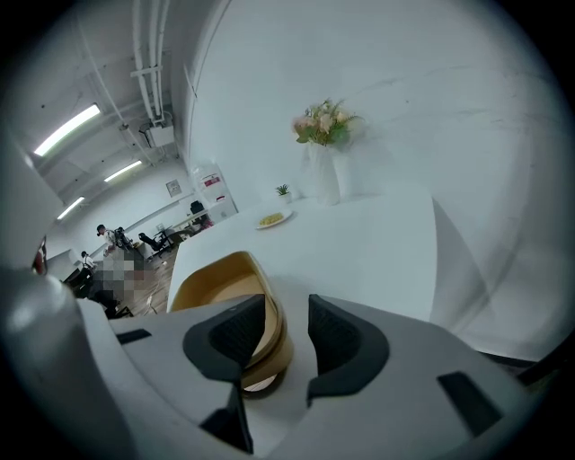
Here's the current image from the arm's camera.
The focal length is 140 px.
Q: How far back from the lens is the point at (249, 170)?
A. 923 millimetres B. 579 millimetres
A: A.
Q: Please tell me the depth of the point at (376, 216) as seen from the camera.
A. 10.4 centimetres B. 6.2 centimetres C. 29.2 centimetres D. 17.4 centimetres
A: C.
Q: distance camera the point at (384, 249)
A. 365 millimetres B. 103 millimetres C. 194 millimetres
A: C.
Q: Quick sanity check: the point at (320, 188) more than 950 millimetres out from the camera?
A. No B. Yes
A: A.
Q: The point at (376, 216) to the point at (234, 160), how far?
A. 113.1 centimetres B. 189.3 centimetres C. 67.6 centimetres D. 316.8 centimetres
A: A.
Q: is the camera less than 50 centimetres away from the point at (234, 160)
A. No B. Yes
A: A.
